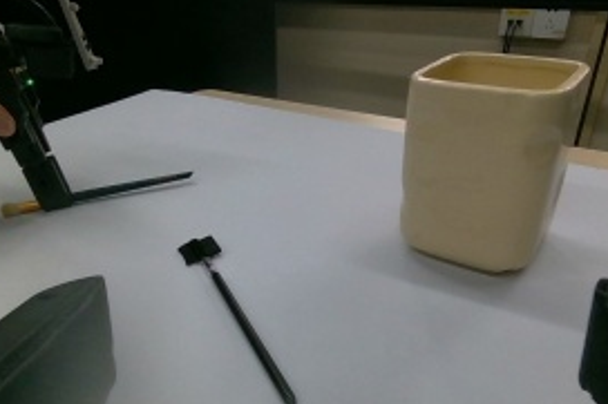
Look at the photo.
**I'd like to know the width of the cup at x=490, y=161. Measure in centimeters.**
about 8.6 cm

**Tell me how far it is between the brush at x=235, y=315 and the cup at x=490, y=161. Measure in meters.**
about 0.159 m

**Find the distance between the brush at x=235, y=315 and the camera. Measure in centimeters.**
about 27.0 cm

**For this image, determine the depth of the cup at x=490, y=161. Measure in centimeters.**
about 25.2 cm

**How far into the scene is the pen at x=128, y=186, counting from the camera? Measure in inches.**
about 16.4 in

